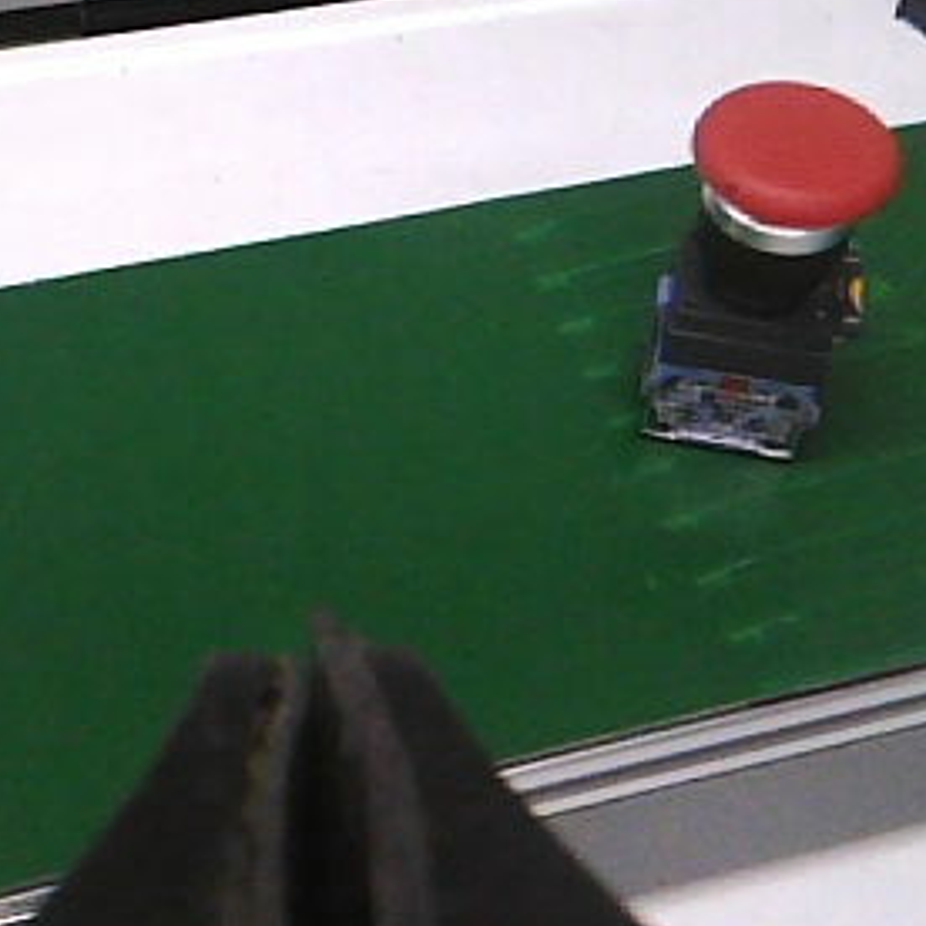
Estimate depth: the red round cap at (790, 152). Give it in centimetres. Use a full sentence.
The red round cap at (790, 152) is at a depth of 30.3 centimetres.
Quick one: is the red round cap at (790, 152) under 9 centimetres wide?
yep
